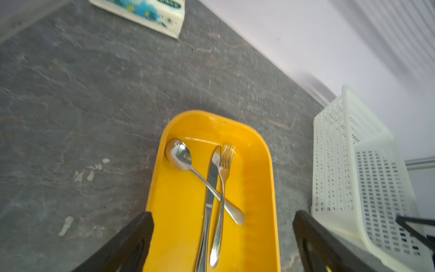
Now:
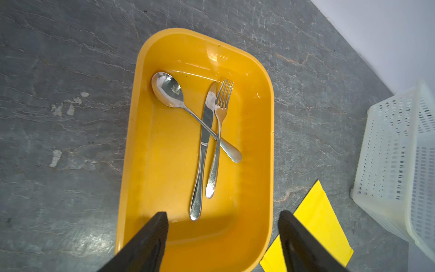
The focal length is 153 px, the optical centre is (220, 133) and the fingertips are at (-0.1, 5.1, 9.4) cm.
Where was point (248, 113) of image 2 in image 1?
[249, 174]
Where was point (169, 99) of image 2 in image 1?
[179, 163]
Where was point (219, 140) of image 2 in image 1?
[223, 201]
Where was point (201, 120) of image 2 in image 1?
[207, 182]
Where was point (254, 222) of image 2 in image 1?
out of view
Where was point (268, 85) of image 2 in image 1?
[266, 151]
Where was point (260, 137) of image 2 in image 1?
[262, 198]
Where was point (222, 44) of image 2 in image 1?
[228, 120]
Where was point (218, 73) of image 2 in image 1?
[222, 138]
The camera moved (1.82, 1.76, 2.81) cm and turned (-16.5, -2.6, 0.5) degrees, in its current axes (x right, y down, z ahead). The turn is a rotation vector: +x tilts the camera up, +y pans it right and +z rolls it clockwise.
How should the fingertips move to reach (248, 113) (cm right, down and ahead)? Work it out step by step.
Same point in image 1: (249, 174)
Lens distortion: small, but non-square pixels can throw off triangulation
Depth by eye ≈ 24.8 cm
Right of the camera ≈ 4.6 cm
Down from the camera ≈ -3.0 cm
Offset = (right, down, depth) - fingertips = (4.6, -3.0, 24.8) - (-0.1, 5.1, 9.4) = (4.7, -8.1, 15.4) cm
Between the fingers? no
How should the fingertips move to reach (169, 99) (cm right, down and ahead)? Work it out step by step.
Same point in image 1: (179, 163)
Lens distortion: small, but non-square pixels can throw off triangulation
Depth by eye ≈ 19.6 cm
Right of the camera ≈ -6.5 cm
Down from the camera ≈ -4.1 cm
Offset = (right, down, depth) - fingertips = (-6.5, -4.1, 19.6) - (-0.1, 5.1, 9.4) = (-6.4, -9.2, 10.2) cm
Between the fingers? no
